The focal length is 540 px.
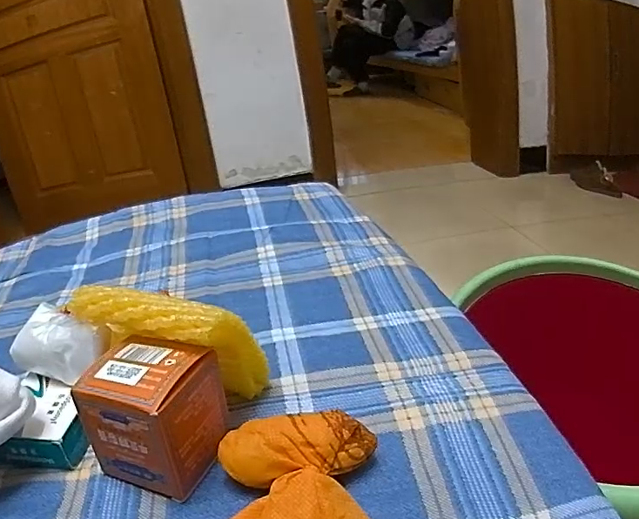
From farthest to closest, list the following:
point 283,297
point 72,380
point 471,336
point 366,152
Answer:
point 366,152, point 283,297, point 471,336, point 72,380

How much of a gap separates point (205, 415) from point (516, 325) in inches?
11.17

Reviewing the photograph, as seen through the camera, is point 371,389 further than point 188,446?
Yes

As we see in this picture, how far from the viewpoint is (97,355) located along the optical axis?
220 mm

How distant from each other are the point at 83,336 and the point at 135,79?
6.320ft

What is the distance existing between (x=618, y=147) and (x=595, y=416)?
8.246 ft

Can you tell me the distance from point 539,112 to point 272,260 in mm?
2278

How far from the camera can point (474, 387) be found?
0.253 metres

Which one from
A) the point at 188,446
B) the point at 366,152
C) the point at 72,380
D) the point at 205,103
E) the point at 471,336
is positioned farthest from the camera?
the point at 366,152

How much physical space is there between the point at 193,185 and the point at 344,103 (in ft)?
7.995

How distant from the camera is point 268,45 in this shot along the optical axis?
181.1 cm

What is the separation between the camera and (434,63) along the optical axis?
3747 mm

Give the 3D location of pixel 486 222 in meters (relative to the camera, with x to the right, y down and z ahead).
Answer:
(0.598, -0.156, 1.880)

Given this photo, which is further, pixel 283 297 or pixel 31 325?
pixel 283 297

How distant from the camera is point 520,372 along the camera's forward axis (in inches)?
16.49

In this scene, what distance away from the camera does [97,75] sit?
189.4 centimetres

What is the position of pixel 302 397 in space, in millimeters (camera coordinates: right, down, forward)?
(-8, 66, 252)

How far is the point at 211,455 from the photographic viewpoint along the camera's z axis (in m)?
0.210

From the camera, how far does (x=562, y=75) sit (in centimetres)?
219.9

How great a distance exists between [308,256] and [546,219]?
1.751 metres

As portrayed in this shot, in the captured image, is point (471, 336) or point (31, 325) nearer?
point (31, 325)

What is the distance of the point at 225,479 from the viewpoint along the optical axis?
0.206 meters

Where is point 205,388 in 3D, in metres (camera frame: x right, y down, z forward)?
(-0.045, 0.050, 0.203)
